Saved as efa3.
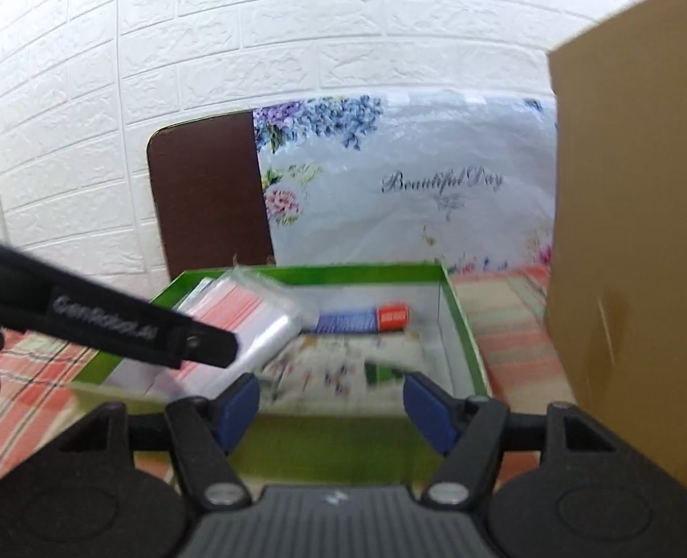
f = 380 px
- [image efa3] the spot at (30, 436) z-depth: 9 in
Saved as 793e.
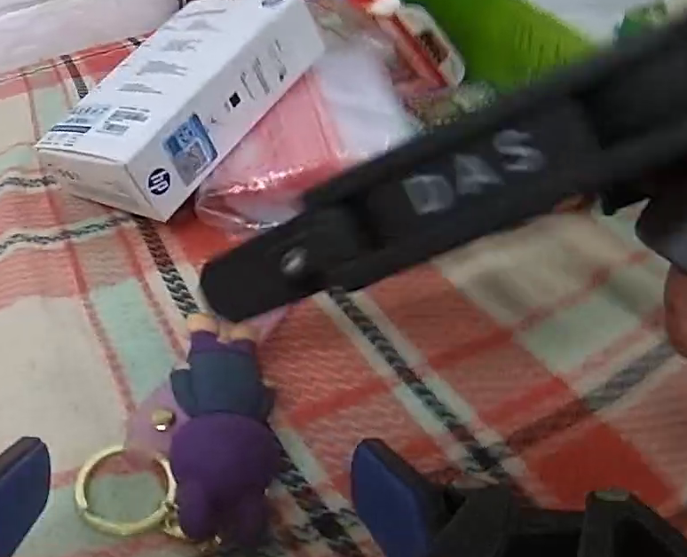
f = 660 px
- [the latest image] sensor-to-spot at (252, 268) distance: 5 in
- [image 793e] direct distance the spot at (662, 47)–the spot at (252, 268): 4 in
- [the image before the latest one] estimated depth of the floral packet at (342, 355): 10 in
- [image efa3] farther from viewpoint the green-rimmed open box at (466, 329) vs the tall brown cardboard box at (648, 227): the green-rimmed open box
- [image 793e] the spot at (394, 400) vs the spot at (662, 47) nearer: the spot at (662, 47)
